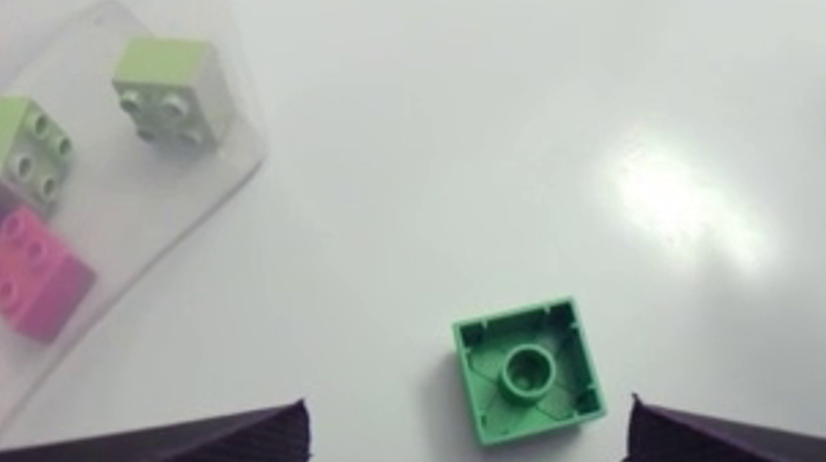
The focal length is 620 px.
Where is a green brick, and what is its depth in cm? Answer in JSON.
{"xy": [531, 384], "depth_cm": 15.7}
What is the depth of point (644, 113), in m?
0.20
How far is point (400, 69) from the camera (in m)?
0.21
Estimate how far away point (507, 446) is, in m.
0.16
